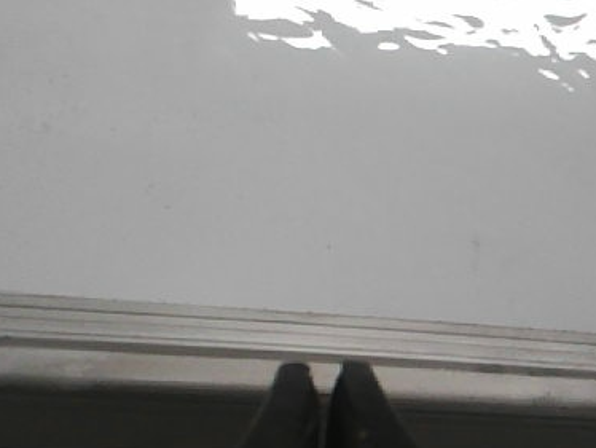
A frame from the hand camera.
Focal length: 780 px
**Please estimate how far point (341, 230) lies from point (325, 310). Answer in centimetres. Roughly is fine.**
Close to 2 centimetres.

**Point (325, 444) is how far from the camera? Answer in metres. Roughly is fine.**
About 0.10 metres.

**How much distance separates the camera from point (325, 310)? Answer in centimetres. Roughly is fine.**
I'd estimate 18 centimetres.

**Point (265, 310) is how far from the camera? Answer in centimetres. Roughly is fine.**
I'd say 18 centimetres.

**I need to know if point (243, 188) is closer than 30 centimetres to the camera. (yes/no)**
yes

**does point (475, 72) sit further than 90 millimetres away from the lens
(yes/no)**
yes

